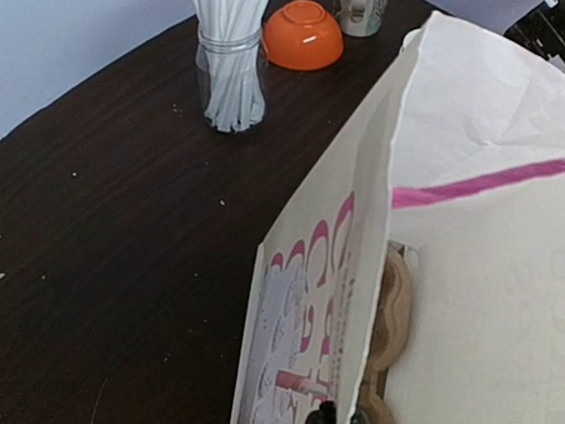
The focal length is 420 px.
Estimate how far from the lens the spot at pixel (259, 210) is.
around 417 millimetres
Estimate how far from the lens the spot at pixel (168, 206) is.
around 418 millimetres
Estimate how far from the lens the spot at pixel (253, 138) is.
around 465 millimetres
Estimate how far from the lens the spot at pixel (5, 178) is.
around 435 millimetres
